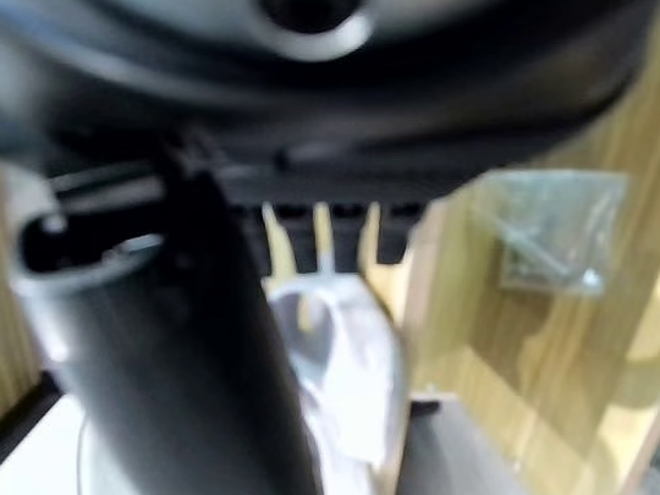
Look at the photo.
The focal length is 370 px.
distance from the surface at (231, 447) to the surface at (236, 289) is roughly 0.04 meters
The distance between the lens and the surface at (445, 153) is 0.07 meters.
The distance between the lens and the surface at (245, 185) is 0.07 meters.
In camera coordinates, the surface at (554, 115) has a depth of 0.06 meters.
The photo places the surface at (372, 408) at a depth of 0.18 meters.
